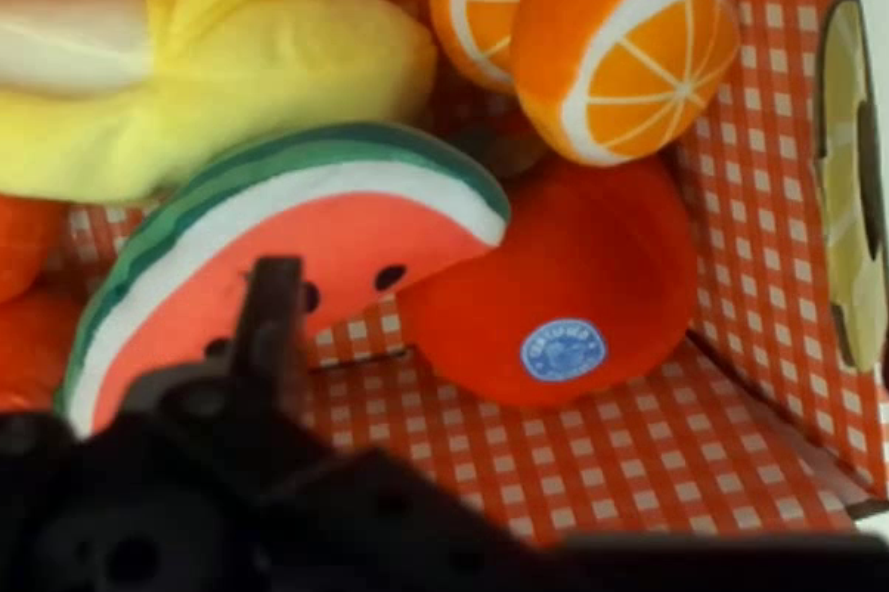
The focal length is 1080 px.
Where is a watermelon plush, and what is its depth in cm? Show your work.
Position in the image: (361, 198)
Edge pixels: (80, 328), (464, 156)
Size in the image = sqrt((464 - 80)^2 + (328 - 156)^2) = 421 px
Actual size: about 9.7 cm
Depth = focal length * actual size / size in the image = 1080 * 9.7 / 421 = 24.9 cm
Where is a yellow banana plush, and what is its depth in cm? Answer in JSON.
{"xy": [282, 58], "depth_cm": 27.1}
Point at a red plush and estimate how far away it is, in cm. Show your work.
Position in the image: (545, 319)
Edge pixels: (407, 338), (689, 232)
Size in the image = sqrt((689 - 407)^2 + (338 - 232)^2) = 301 px
Actual size: about 7.8 cm
Depth = focal length * actual size / size in the image = 1080 * 7.8 / 301 = 28.0 cm
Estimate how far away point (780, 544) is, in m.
0.097
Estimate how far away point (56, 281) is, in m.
0.324
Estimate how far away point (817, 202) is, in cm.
25.5
